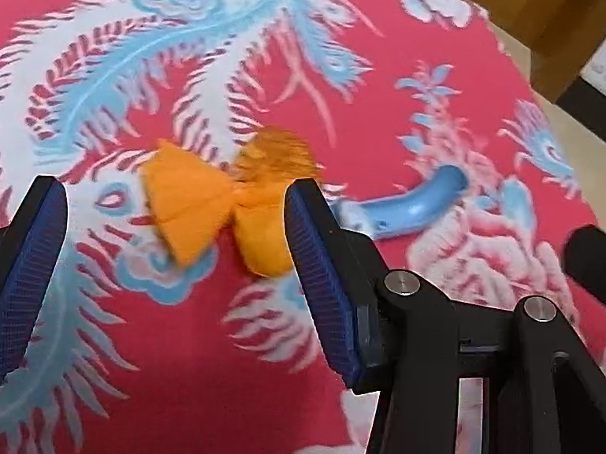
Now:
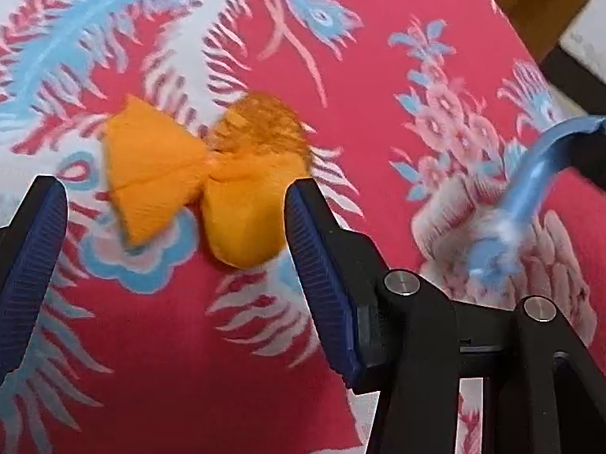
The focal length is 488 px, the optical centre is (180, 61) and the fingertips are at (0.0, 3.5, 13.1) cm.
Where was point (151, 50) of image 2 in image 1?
[180, 94]
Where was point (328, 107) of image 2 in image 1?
[336, 147]
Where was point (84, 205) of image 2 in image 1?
[119, 228]
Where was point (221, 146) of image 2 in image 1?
[244, 177]
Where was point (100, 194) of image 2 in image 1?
[134, 219]
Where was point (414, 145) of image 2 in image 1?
[415, 181]
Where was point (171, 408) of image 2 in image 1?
[187, 403]
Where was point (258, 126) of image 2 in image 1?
[274, 157]
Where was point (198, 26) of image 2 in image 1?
[222, 72]
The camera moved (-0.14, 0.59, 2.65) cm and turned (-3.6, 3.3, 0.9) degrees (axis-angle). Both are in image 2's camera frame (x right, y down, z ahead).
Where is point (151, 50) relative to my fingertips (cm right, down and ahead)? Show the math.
In image 1: (180, 94)
Lens distortion: small
With the camera's turn undone = (180, 94) rotated by (3.6, -3.3, -0.9) degrees = (152, 64)
Parallax in y = 64 - 50 = 14 px
Pixels from centre = 64 - 61 = 3 px
Depth = (focal length × move down - pixels from centre × move ahead) / parallax = (488 × 0.59 - 3 × 2.65) / 14 = (287.92 - 7.95) / 14 = 279.97 / 14 = 20.0 cm
Right of the camera = (x - centre x) × depth / focal length = (151 - 180) × 20.0 / 488 = -1.2 cm
Down from the camera = (y - centre y) × depth / focal length = (50 - 61) × 20.0 / 488 = -0.5 cm
Offset = (right, down, depth) - fingertips = (-1.2, -0.5, 20.0) - (0.0, 3.5, 13.1) = (-1.2, -4.0, 6.9) cm
Would closing now pinch that exact spot? no
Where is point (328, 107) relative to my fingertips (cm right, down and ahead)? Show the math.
In image 1: (336, 147)
Lens distortion: too large to triangulate
Depth ≈ 20.0 cm
Right of the camera ≈ 6.3 cm
Down from the camera ≈ 1.9 cm
Offset = (right, down, depth) - fingertips = (6.3, 1.9, 20.0) - (0.0, 3.5, 13.1) = (6.3, -1.6, 6.9) cm
Would closing now pinch that exact spot? no
